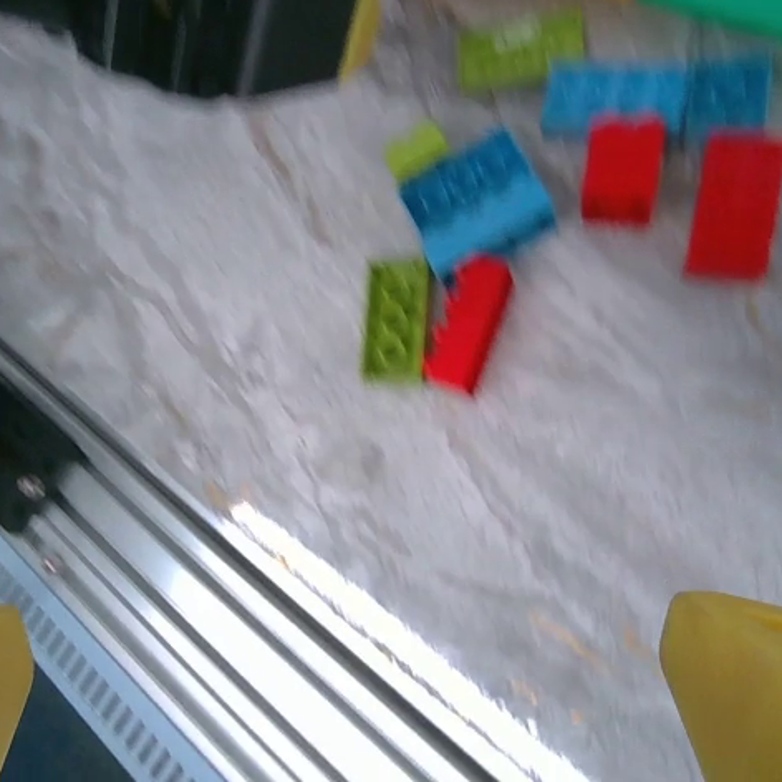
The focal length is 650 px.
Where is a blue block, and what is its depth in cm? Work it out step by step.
Position in the image: (481, 201)
Edges: (423, 237), (534, 173)
Size in the image = √((534 - 423)² + (237 - 173)²) = 128 px
Real size ≈ 6.0 cm
Distance = focal length · real size / size in the image = 650 · 6.0 / 128 = 30.5 cm
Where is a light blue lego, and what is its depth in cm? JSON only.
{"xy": [728, 90], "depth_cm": 28.9}
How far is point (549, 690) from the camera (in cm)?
29.2
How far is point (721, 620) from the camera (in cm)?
8.1
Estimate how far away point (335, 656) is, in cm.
33.2
